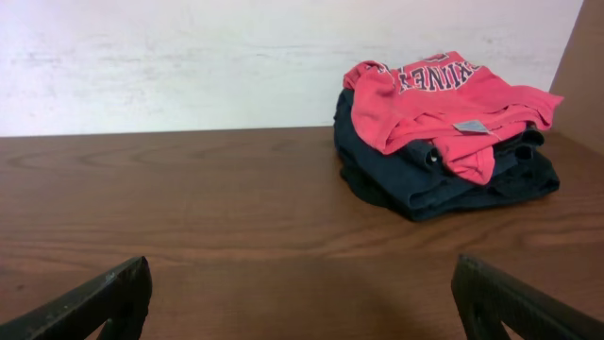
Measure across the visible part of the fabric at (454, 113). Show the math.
True size ≈ 23.6 cm
Edge pixels: (344, 80), (517, 133)
Size in pixels = √((517 - 344)² + (133 - 80)²) = 181 px
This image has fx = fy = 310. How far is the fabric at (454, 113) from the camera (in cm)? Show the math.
Depth = focal length · true size / size in pixels = 310 · 23.6 / 181 = 40.4 cm
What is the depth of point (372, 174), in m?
0.377
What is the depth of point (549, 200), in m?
0.406
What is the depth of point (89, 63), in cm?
54.1
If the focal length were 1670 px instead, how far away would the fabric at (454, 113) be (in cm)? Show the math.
Depth = focal length · true size / size in pixels = 1670 · 23.6 / 181 = 217.7 cm
